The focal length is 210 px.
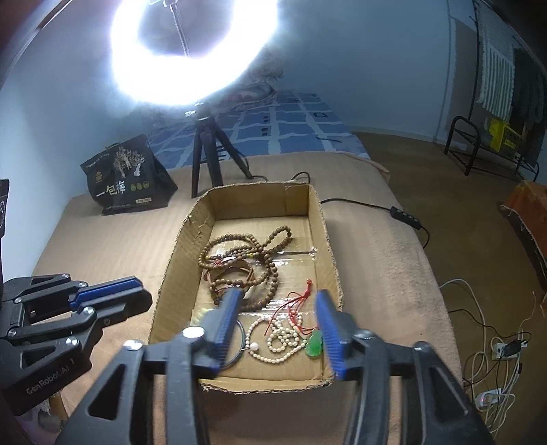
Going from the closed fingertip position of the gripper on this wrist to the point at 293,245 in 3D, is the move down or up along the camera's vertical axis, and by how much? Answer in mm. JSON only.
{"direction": "up", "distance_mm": 26}

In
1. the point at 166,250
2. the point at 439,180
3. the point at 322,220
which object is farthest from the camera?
the point at 439,180

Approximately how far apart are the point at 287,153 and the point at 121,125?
88.1cm

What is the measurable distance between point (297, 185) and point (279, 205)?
0.045 m

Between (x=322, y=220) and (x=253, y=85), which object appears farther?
(x=253, y=85)

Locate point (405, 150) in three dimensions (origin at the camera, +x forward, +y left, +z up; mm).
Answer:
(1235, -961, 644)

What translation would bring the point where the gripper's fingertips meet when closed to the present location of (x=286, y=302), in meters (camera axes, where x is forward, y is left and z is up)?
(0.110, -0.012, -0.040)

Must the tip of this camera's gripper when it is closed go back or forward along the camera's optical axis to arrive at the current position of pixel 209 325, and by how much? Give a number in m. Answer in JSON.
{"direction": "back", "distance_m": 0.046}

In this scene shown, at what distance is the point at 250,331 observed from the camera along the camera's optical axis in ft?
0.698

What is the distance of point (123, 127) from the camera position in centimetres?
73.2

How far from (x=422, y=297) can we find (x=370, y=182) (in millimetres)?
265

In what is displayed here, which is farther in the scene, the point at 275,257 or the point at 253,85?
the point at 253,85

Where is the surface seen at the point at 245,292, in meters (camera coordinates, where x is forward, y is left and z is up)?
(0.249, 0.036, -0.066)

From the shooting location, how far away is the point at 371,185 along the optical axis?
1.299ft

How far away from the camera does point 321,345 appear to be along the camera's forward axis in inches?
7.61

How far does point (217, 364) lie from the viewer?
2.56 inches

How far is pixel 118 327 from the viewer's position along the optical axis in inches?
8.82

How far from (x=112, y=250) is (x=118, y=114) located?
2.718ft

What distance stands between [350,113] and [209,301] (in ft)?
5.376

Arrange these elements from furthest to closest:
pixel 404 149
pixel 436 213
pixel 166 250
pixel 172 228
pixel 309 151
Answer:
pixel 404 149 → pixel 436 213 → pixel 309 151 → pixel 172 228 → pixel 166 250

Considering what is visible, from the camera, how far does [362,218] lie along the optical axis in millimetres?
330

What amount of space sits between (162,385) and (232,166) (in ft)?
1.491

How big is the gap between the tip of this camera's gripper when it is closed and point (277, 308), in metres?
0.115

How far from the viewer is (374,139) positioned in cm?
135.9

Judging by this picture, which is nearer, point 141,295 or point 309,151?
point 141,295

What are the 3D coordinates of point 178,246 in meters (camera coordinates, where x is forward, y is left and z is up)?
(0.242, 0.120, -0.011)

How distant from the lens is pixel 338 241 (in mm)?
302
